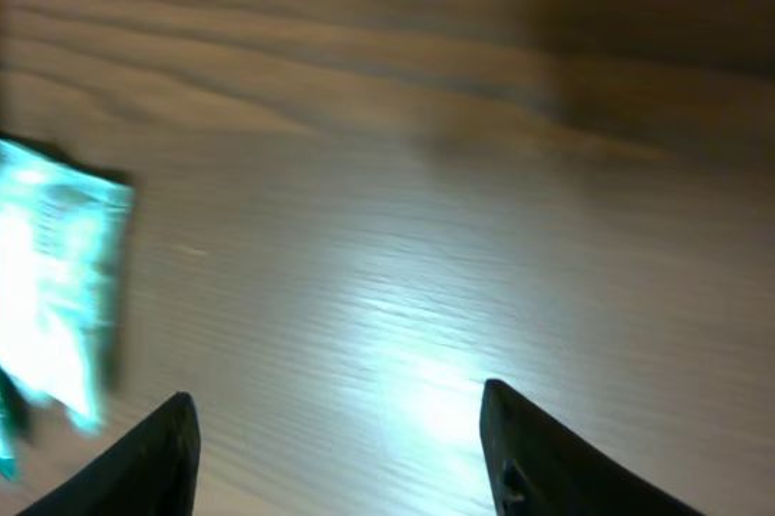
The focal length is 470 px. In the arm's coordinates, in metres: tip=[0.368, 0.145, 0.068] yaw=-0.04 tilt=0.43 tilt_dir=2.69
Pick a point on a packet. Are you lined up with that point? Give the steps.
Packet: at (59, 209)
Spot straight below the gripper: (415, 301)
Error right in the picture: about -0.153 m
Error up in the picture: about 0.026 m
Picture right, in the arm's axes = (cos(yaw), sin(yaw)) = (cos(-0.04), sin(-0.04)) = (0.999, -0.040)
Picture up, in the arm's axes = (-sin(yaw), cos(yaw)) = (0.040, 0.999)
Move = error right * picture right + error up * picture up = -0.153 * (0.999, -0.040) + 0.026 * (0.040, 0.999) = (-0.152, 0.032) m
New position = tip + move = (0.368, 0.145) + (-0.152, 0.032) = (0.216, 0.177) m
Length of the move = sqrt((-0.152)^2 + 0.032^2) = 0.155 m
Lined up (within 0.02 m)? 0.155 >= 0.02, so no
